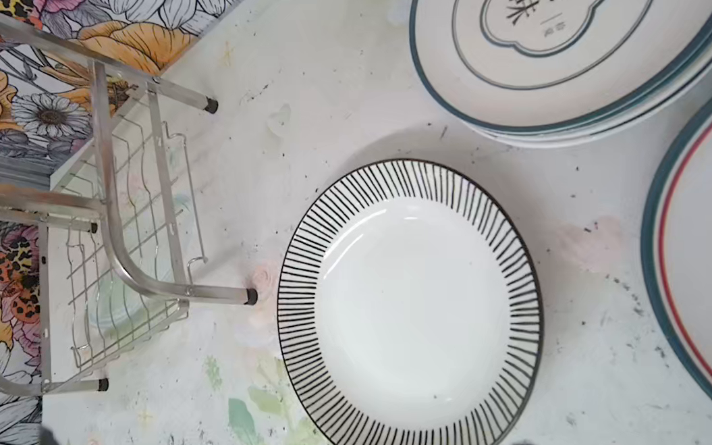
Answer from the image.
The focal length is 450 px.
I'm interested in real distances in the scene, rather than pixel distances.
Q1. How far would I have to move to get from the spot at (x=538, y=174) to the spot at (x=711, y=169) in a straight line?
A1. approx 3.4 inches

Q2. How far apart are the spot at (x=375, y=352) and the spot at (x=200, y=254) in real space, point to point?
A2. My estimate is 10.0 inches.

Q3. Measured from the camera, is the spot at (x=538, y=174) farther than the spot at (x=266, y=3)? (yes/no)
A3. no

Q4. Need depth of the spot at (x=375, y=352) from the camera.
A4. That's 14.2 inches.

Q5. distance camera the spot at (x=711, y=169)
A5. Its depth is about 10.4 inches.

Q6. Let me check the distance from the spot at (x=625, y=315) to the spot at (x=162, y=350).
A6. I get 18.2 inches.

